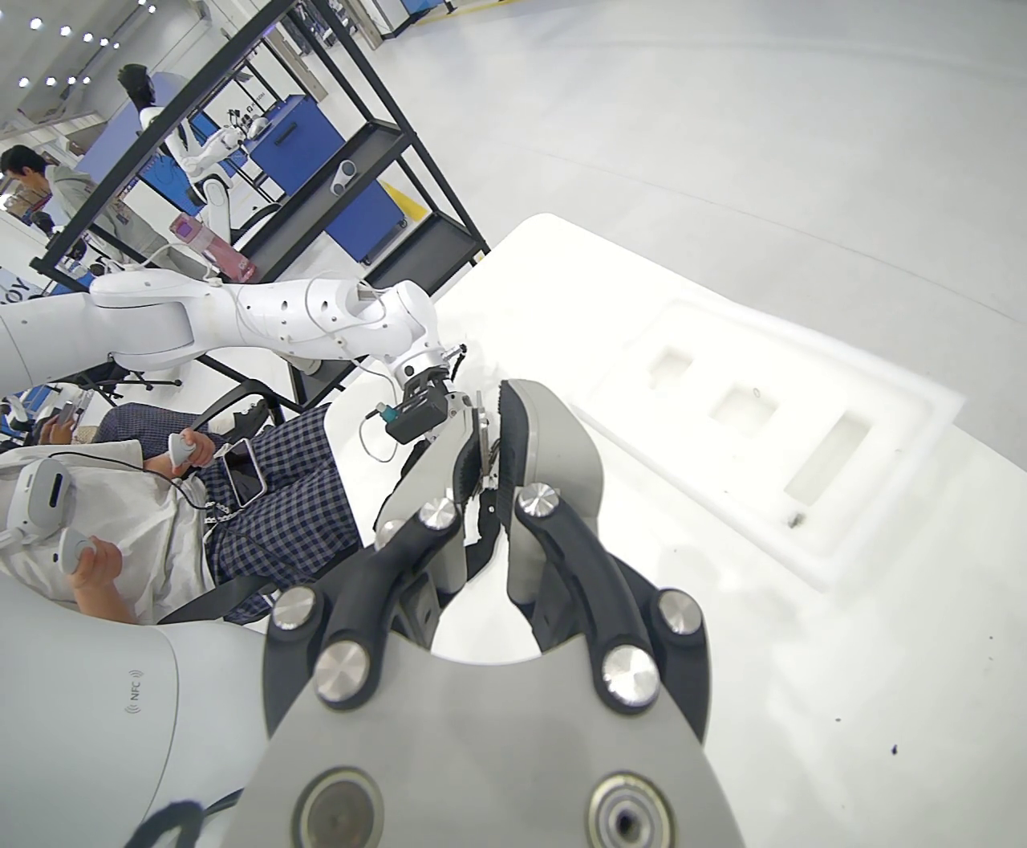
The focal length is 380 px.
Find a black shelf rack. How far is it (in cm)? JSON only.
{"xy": [444, 242], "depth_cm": 123.3}
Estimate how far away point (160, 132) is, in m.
0.675
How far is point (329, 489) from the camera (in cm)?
74.9
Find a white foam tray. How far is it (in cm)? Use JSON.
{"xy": [789, 431], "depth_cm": 35.5}
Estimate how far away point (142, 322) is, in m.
0.430
